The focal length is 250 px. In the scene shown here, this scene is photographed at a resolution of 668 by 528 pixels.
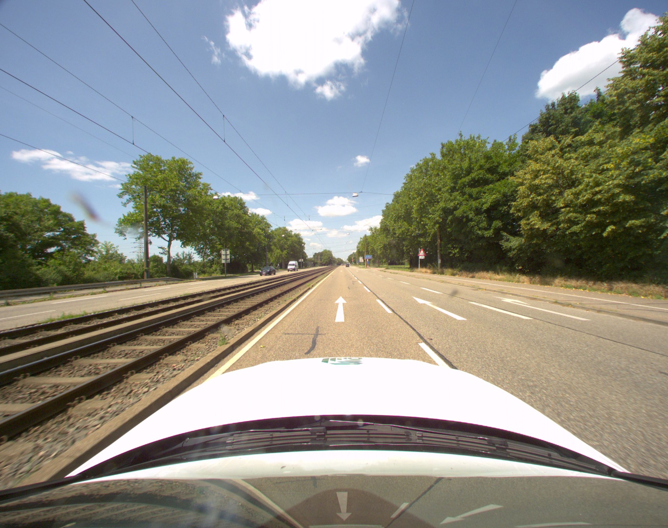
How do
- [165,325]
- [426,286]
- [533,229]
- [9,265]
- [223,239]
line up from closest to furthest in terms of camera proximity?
[165,325] → [533,229] → [426,286] → [9,265] → [223,239]

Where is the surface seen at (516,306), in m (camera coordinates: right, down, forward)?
(6.20, 1.50, 8.73)

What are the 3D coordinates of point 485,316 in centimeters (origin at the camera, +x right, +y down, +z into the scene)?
(420, 152, 716)

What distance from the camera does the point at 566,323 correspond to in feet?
20.1

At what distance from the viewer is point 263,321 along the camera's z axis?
6324mm

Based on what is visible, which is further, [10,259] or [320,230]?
[320,230]

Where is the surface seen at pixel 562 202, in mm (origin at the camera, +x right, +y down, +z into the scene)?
(10920, -2888, 12178)

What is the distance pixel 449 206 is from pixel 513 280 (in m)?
7.94

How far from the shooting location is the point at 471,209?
2054 cm

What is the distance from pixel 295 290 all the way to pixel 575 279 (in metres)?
14.5

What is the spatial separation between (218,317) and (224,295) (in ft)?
19.1

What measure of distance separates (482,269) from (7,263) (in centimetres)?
3923

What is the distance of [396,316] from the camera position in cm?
720

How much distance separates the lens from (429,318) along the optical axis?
22.7ft

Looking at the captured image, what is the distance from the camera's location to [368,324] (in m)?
6.29

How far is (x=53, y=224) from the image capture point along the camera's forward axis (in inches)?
1822

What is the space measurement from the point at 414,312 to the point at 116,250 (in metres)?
43.4

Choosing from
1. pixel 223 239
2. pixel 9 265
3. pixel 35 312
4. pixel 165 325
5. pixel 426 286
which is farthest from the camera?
pixel 223 239

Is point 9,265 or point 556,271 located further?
point 9,265

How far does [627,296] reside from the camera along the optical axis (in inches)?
370

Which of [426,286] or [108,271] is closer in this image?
[426,286]

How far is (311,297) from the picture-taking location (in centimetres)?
1166

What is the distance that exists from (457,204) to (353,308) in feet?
56.5
